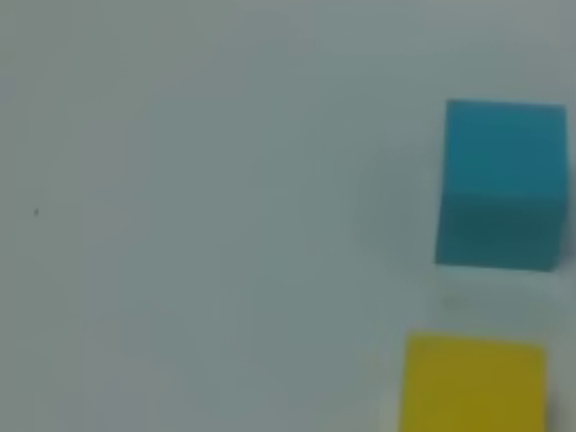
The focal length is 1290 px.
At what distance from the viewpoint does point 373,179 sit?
453mm

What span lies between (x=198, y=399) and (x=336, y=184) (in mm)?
97

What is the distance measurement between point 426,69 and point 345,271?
3.92 inches

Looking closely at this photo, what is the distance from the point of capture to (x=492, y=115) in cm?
42.2

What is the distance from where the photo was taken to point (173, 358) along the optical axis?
0.407 metres

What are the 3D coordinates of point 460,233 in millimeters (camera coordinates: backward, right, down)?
(-417, 56, 5)

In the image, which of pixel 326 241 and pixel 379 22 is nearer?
pixel 326 241

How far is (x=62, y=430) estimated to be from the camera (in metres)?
0.392

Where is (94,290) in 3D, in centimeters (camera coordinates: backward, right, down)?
(-42.6, -6.4, 2.4)

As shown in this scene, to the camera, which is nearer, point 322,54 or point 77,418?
point 77,418

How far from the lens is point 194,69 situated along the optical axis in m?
0.490

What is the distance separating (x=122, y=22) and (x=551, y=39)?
6.54 inches

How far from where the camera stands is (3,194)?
452 millimetres

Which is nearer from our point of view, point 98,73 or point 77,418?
point 77,418

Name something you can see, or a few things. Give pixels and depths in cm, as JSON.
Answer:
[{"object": "yellow cube", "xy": [472, 428], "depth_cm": 35.3}]

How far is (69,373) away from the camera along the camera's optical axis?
405 millimetres

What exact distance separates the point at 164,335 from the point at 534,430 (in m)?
0.125

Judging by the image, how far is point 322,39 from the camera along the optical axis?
19.64 inches
